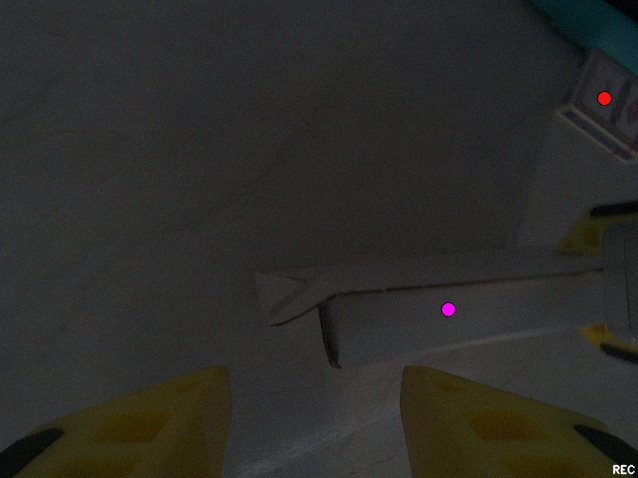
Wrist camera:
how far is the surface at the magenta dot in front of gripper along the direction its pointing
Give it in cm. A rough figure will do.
4 cm
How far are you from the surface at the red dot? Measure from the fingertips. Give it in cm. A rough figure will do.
37 cm
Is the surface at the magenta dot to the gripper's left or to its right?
Right
